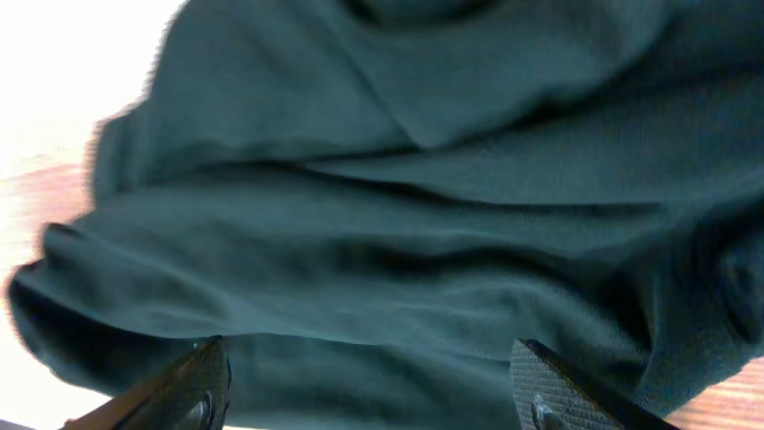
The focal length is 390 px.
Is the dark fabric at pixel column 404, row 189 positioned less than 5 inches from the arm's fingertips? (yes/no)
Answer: yes
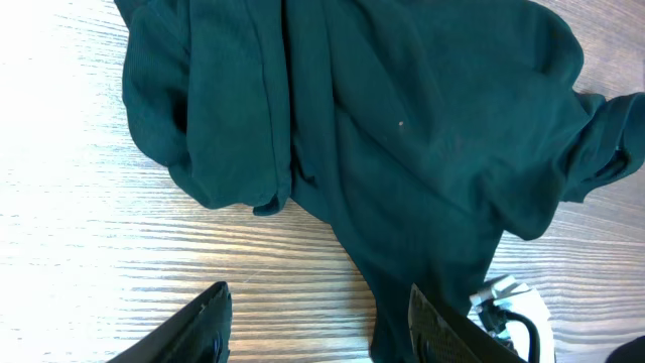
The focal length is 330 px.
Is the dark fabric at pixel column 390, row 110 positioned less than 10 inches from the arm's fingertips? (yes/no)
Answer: yes
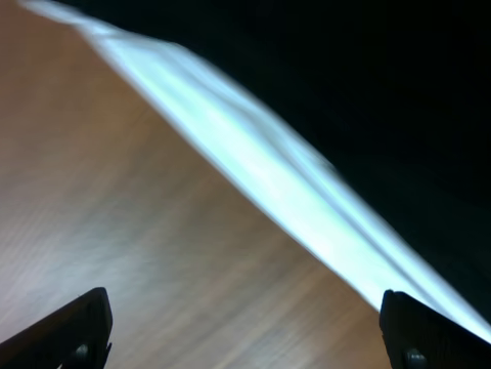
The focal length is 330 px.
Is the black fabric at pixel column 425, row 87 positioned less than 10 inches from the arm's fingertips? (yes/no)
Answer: yes
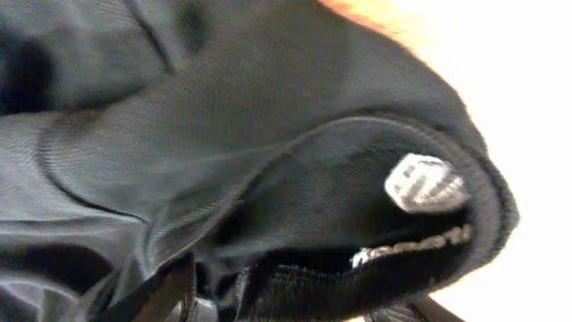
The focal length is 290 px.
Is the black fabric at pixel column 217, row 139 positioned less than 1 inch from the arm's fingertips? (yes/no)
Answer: no
